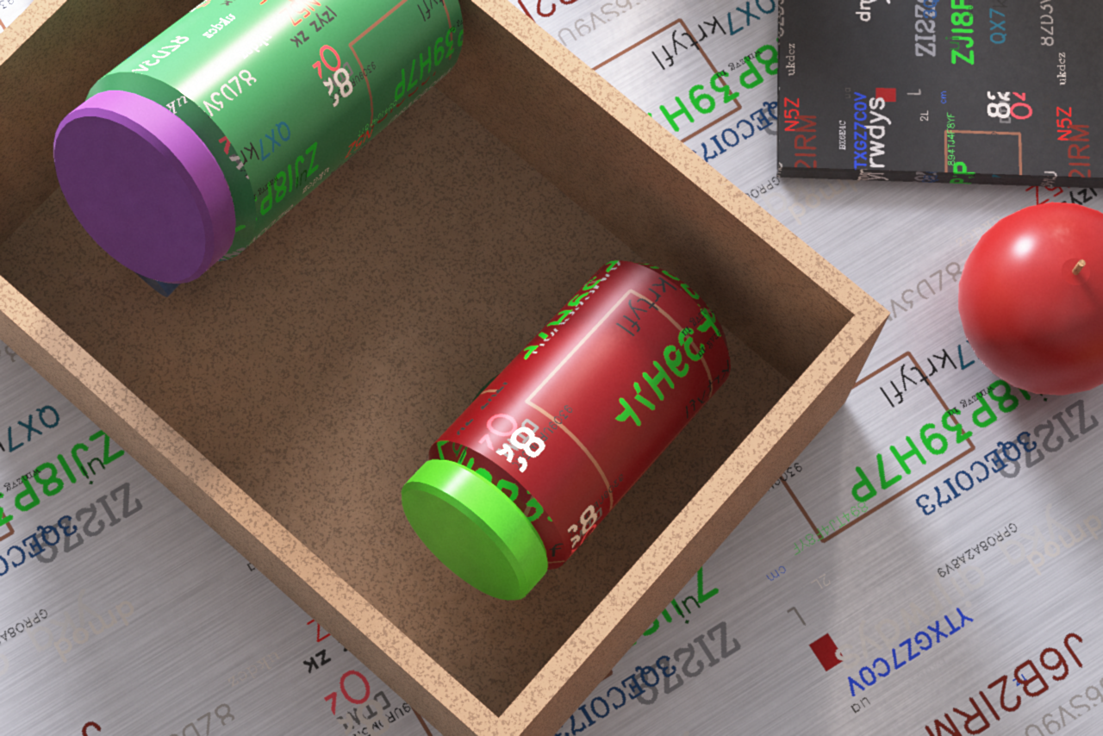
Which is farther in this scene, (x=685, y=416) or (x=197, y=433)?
(x=197, y=433)

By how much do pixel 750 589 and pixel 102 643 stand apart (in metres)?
0.247

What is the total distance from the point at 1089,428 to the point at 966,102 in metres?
0.140

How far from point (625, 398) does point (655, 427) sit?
0.057 ft

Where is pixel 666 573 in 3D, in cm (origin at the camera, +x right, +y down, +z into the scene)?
(3.9, 6.9, 78.8)

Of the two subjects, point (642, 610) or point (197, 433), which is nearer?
point (642, 610)

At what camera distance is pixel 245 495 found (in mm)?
777

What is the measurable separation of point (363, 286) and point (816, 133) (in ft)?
0.625

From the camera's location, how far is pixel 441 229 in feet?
3.040

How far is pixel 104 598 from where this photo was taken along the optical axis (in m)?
0.889

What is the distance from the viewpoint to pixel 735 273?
0.854 metres

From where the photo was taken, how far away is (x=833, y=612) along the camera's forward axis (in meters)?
0.889

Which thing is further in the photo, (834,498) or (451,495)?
(834,498)

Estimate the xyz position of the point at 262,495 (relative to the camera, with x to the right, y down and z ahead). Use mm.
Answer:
(-111, 49, 897)

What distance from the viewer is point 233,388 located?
0.908 meters

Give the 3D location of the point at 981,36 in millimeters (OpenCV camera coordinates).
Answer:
(174, -134, 943)

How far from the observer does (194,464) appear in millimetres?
780

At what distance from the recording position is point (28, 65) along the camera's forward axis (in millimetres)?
836

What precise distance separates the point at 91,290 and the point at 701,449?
0.247 metres

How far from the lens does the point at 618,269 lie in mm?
846

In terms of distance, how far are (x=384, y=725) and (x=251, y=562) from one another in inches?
3.15
